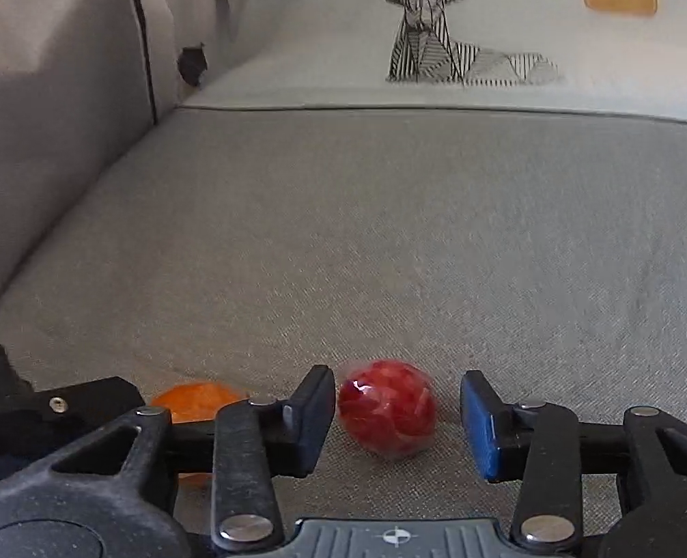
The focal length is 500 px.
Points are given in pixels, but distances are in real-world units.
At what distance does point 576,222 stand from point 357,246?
0.103 metres

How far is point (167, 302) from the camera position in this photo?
9.18 inches

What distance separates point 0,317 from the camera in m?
0.224

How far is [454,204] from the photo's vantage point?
24.4 cm

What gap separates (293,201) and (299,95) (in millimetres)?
121

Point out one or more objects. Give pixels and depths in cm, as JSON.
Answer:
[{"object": "red fruit", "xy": [386, 408], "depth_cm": 15.4}, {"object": "grey woven sofa seat", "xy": [472, 226], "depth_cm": 23.2}]

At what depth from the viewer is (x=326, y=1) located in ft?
1.250

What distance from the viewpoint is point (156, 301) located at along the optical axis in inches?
9.22

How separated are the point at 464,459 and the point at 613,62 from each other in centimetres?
29.8

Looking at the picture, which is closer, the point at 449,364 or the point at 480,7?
the point at 449,364

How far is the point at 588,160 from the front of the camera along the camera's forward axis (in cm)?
24.7

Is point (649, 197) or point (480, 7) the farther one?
point (480, 7)

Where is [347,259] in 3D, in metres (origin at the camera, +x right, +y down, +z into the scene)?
(0.002, -0.009, 0.232)

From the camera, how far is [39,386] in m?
0.204

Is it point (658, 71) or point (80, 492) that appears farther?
point (658, 71)

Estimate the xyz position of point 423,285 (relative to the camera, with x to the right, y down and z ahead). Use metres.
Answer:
(0.034, 0.003, 0.214)

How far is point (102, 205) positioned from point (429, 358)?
0.216m

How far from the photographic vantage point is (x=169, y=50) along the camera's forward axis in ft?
1.057
